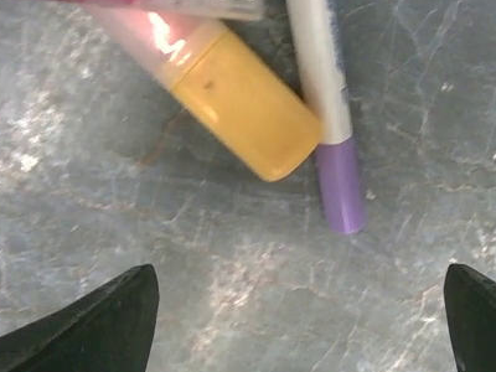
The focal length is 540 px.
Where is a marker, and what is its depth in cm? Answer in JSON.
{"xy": [311, 41], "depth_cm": 15.0}
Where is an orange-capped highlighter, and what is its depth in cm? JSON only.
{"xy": [195, 56], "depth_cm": 14.0}
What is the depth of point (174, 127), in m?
0.163
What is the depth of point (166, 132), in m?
0.163
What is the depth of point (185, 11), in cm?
12.8
